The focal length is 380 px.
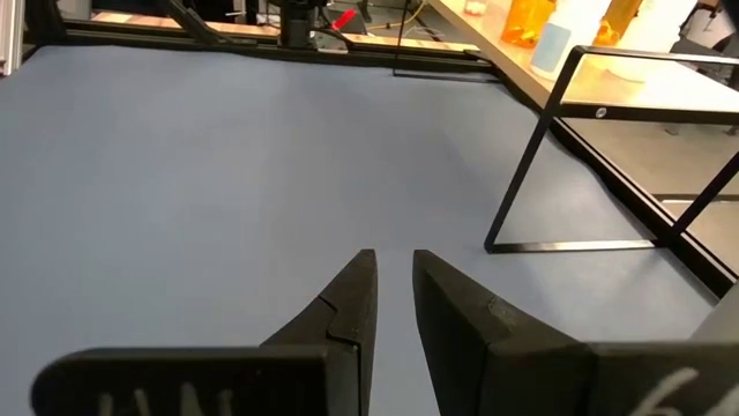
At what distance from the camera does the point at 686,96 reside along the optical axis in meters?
0.28

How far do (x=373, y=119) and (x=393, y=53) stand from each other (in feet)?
0.74

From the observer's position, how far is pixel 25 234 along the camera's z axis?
283 millimetres

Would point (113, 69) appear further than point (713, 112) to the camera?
Yes

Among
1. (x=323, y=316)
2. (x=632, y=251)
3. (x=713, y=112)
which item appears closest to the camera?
(x=323, y=316)

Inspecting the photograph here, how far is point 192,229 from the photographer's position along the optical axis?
12.17 inches

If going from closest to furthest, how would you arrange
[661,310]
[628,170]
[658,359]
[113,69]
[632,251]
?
[658,359], [661,310], [632,251], [628,170], [113,69]

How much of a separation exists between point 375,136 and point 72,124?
13.18 inches

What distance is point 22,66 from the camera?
19.23 inches

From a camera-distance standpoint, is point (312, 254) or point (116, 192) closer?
point (312, 254)

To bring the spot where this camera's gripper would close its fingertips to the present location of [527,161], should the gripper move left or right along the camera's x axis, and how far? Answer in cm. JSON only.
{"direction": "right", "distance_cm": 10.7}

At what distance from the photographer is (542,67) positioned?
0.27m

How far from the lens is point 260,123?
0.45m

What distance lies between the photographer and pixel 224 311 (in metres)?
0.26

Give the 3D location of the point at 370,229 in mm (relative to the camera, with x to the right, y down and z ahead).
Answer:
(4, 21, 336)

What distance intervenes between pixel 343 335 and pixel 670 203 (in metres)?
0.47

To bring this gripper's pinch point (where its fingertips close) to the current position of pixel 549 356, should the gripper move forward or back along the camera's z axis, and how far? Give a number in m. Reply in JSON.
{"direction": "back", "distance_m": 0.063}

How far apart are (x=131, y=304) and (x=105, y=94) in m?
0.34

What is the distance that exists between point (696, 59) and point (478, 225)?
7.71 inches

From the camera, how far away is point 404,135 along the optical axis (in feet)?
1.56

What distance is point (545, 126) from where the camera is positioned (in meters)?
0.25

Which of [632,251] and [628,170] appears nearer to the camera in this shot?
[632,251]

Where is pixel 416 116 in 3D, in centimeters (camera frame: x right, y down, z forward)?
(6.9, -12.4, 52.0)

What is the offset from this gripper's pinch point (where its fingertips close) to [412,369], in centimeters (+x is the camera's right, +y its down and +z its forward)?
(2.0, 8.7, 13.3)

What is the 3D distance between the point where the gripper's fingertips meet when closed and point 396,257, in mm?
207

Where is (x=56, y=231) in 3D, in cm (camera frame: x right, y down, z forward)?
(-24.1, 2.0, 28.9)

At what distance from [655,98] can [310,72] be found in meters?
0.46
